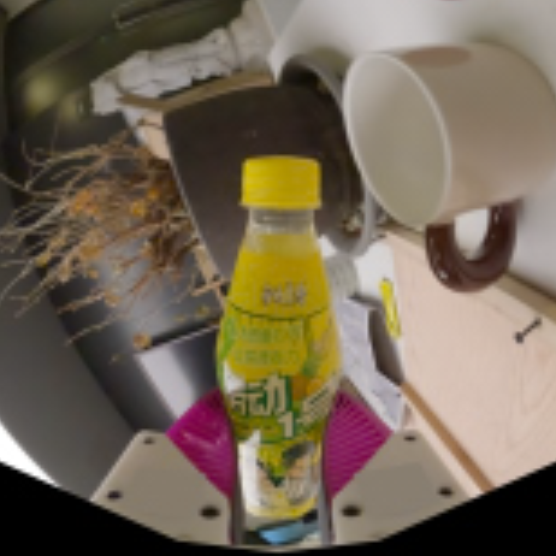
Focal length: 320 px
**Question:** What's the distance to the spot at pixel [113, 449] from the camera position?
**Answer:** about 91.1 inches

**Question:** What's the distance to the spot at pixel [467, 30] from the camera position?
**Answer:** about 4.7 inches

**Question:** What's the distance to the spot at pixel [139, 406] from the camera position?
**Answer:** about 109.9 inches

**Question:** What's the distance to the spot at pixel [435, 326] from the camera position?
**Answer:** about 12.6 inches

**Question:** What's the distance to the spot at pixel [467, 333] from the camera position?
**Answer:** about 10.2 inches

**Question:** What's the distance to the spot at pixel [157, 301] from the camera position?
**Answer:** about 99.6 inches

